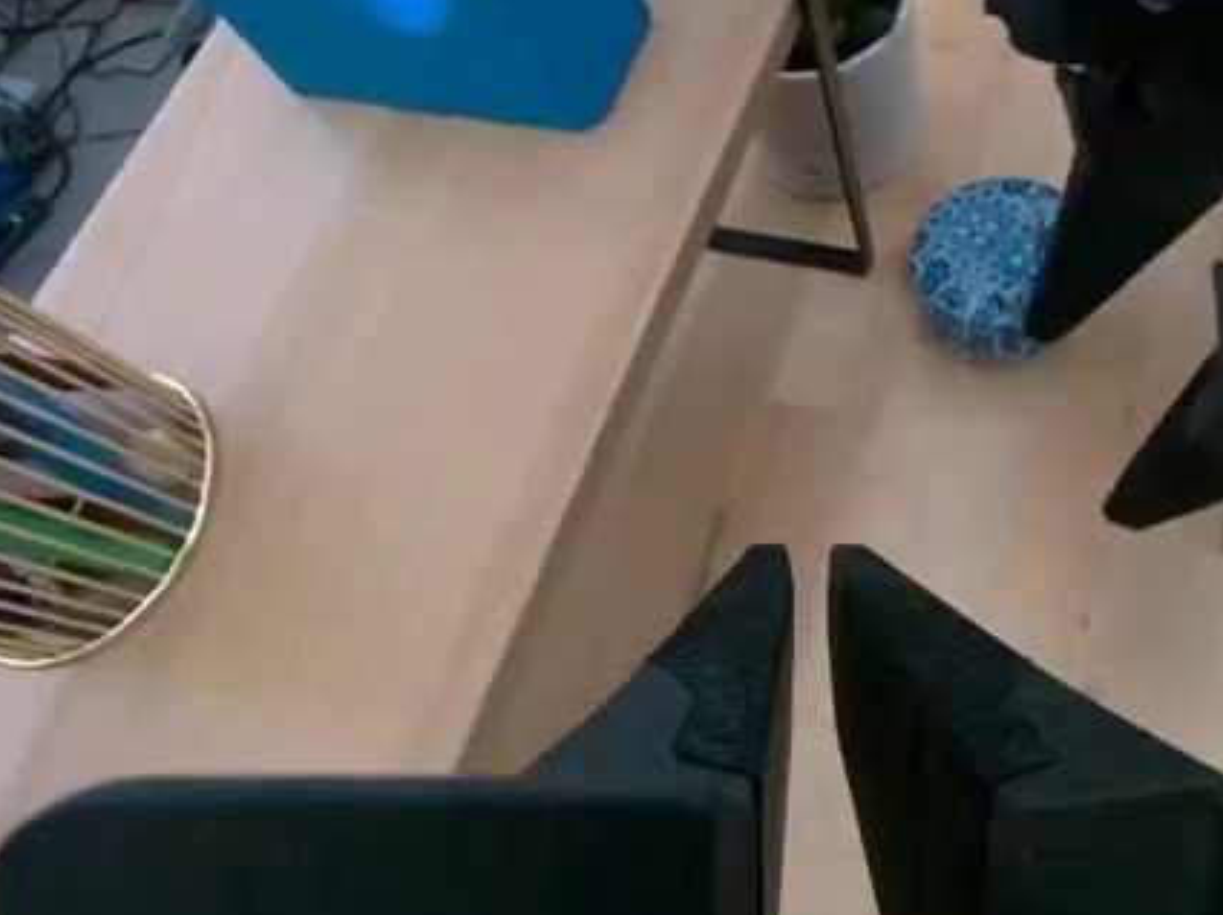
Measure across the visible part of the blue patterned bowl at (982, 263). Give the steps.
Real span ~ 6.4 cm
Opposite edges: (967, 350), (992, 176)
Span in the image = sqrt((992 - 967)**2 + (350 - 176)**2) = 176 px
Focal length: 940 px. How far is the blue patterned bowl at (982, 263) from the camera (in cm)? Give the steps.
Depth = focal length * real span / span in the image = 940 * 6.4 / 176 = 34.2 cm
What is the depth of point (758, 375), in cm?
37.4
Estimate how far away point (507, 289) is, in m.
0.234
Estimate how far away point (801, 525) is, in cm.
34.5
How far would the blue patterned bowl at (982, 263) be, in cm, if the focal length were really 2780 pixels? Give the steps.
Depth = focal length * real span / span in the image = 2780 * 6.4 / 176 = 101.1 cm
